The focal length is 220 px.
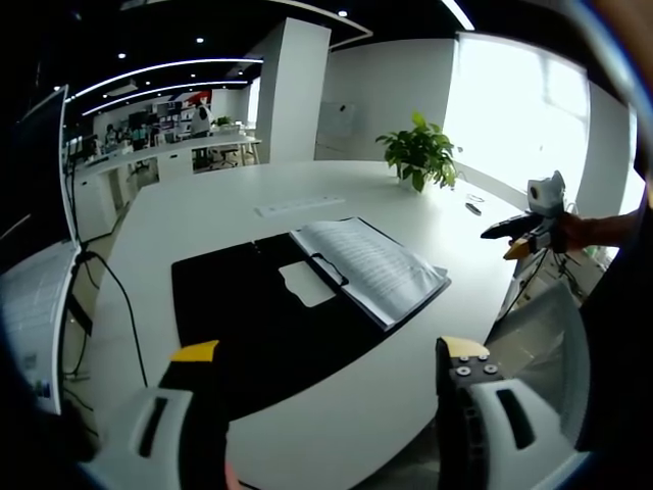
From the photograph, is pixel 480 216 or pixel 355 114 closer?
pixel 480 216

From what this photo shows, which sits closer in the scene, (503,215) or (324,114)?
(503,215)

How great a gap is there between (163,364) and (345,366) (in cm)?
24.5

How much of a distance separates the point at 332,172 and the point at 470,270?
0.811 m

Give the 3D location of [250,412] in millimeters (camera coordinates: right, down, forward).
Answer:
(-87, 186, 172)

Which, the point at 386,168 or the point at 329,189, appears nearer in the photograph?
the point at 329,189

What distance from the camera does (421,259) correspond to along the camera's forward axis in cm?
44.6

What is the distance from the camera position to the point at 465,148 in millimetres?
1950

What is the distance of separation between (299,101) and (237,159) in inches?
78.95

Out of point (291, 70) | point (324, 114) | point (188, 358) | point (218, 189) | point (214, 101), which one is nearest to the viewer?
point (188, 358)

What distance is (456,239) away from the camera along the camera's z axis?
1.916 feet

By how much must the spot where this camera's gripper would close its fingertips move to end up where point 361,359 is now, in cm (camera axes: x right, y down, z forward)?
(3.9, 9.3, 13.7)

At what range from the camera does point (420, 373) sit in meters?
0.235

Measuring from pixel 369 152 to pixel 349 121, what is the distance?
0.614 metres

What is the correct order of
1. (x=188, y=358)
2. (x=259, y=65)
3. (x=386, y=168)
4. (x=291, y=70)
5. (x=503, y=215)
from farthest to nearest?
(x=259, y=65) > (x=291, y=70) > (x=386, y=168) > (x=503, y=215) > (x=188, y=358)

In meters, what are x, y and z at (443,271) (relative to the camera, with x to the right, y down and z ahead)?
(0.254, 0.058, 0.429)

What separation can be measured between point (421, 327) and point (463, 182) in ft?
5.944

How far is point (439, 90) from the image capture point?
189.6cm

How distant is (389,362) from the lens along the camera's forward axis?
0.250 meters

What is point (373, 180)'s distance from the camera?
1.013 metres

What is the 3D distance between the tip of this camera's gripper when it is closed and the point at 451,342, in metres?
0.065

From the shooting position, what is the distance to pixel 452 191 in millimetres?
1149

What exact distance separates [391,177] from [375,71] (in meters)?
2.567

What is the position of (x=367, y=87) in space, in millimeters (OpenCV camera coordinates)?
(588, -2406, 2610)

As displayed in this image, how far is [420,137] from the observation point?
2.680 feet

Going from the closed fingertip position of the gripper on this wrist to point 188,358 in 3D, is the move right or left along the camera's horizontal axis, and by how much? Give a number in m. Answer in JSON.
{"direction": "left", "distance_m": 0.069}

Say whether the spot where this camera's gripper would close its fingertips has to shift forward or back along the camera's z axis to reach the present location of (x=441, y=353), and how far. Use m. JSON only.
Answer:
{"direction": "back", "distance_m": 0.032}
